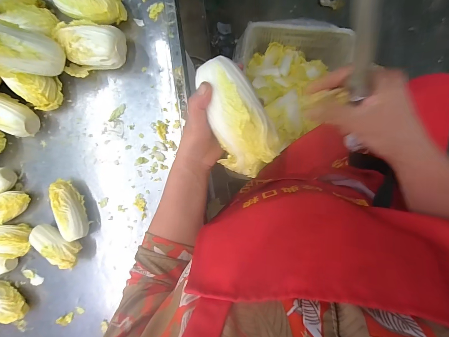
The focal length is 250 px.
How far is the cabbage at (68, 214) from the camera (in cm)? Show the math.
Edges: (60, 178), (76, 240)
Physical size: about 12.8 cm
Apparent size = sqrt((76 - 60)^2 + (240 - 178)^2) = 64 px
Depth = focal length * physical size / apparent size = 250 * 12.8 / 64 = 50.0 cm
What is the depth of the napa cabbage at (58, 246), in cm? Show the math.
Edges: (30, 232), (76, 261)
Physical size: about 11.1 cm
Apparent size = sqrt((76 - 30)^2 + (261 - 232)^2) = 54 px
Depth = focal length * physical size / apparent size = 250 * 11.1 / 54 = 51.4 cm
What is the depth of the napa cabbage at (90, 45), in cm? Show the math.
Edges: (54, 38), (126, 38)
Physical size: about 14.3 cm
Apparent size = 126 - 54 = 72 px
Depth = focal length * physical size / apparent size = 250 * 14.3 / 72 = 49.7 cm
